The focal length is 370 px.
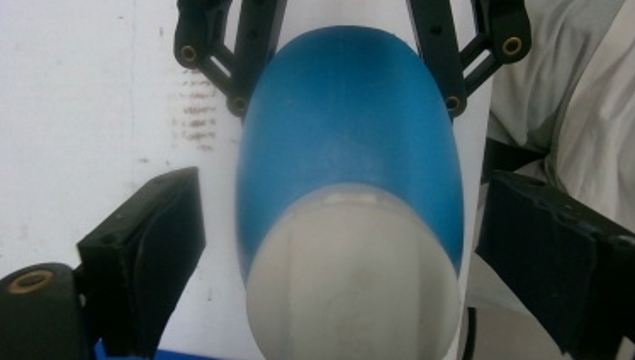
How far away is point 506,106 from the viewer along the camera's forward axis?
43.3 centimetres

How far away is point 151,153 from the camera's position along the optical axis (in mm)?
323

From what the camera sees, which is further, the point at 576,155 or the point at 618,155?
the point at 576,155

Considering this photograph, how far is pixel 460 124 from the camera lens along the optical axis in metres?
0.298

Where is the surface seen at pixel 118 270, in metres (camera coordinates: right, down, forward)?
(-0.044, 0.020, 0.080)

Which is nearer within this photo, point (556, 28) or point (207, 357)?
point (207, 357)

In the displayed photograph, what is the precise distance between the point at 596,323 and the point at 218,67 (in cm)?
11.2

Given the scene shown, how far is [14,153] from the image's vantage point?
0.336m

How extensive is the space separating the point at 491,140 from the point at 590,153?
0.123 metres

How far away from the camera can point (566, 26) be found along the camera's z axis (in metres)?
0.389

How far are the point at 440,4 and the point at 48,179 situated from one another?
0.379 m

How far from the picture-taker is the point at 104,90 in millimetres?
321

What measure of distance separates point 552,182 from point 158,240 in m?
0.479

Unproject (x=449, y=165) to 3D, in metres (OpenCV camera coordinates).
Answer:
(0.022, -0.002, 0.063)

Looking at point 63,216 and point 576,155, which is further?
point 576,155

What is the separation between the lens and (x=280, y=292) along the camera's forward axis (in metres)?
0.046

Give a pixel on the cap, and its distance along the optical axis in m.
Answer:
[354, 286], 0.043 m

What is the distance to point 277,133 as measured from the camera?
0.202 feet
